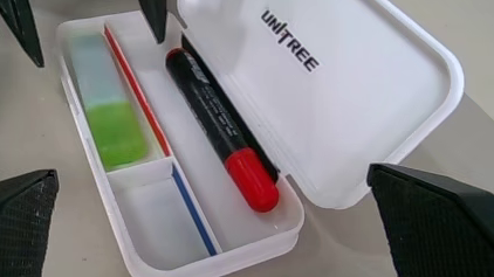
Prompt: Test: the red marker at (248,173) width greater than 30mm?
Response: no

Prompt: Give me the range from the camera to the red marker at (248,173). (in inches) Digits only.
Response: 9.2

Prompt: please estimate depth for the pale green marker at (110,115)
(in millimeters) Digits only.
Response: 256

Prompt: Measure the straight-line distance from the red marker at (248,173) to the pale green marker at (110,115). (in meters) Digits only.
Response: 0.082

